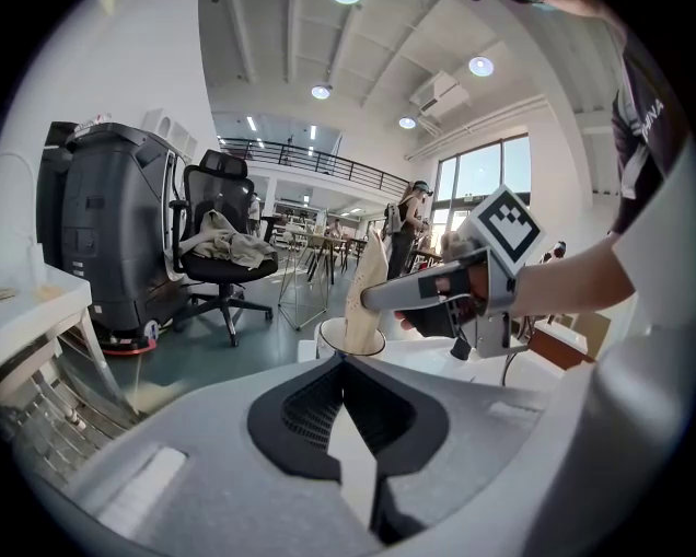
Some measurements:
The actual distance between the spot at column 432, row 238 and the cup near column 333, row 337 is close to 20.1 feet.
A straight line from the spot at column 232, row 362 to the spot at column 437, row 250 would be 19.1 feet long.
The actual distance between the spot at column 413, row 169 and the spot at column 322, row 278 is close to 21.8 feet.
The 3D distance between the spot at column 341, row 174 and the spot at column 396, row 194 comes to 7.7 feet.
